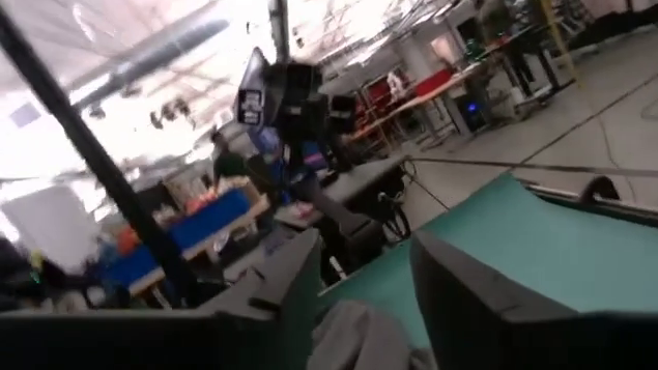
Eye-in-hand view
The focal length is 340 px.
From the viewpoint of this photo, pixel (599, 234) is 58.1 cm away.
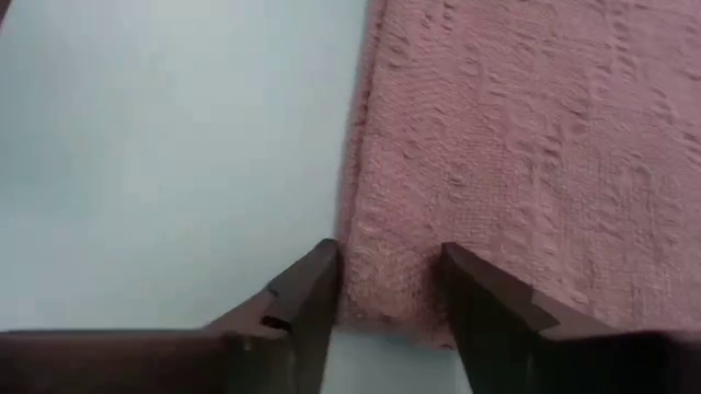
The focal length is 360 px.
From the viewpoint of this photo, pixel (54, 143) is 10.2 cm away.
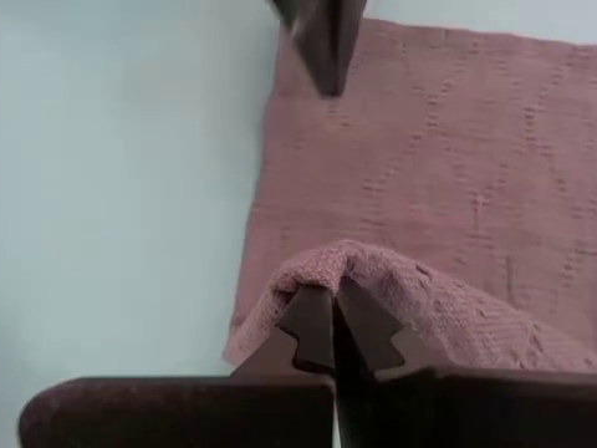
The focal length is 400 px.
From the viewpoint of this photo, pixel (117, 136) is 28.7 cm away.
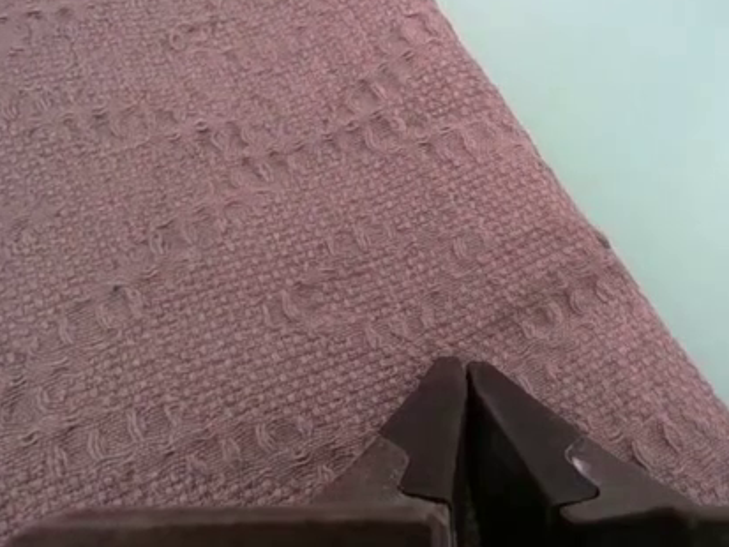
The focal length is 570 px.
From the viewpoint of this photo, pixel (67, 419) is 10.8 cm away.
